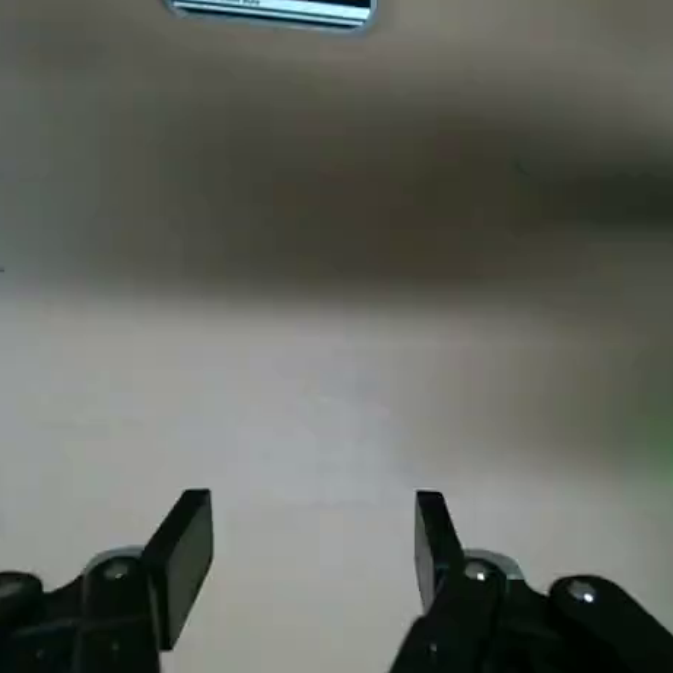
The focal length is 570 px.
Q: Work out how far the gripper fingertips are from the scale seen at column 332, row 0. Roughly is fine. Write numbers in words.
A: Fifteen inches.
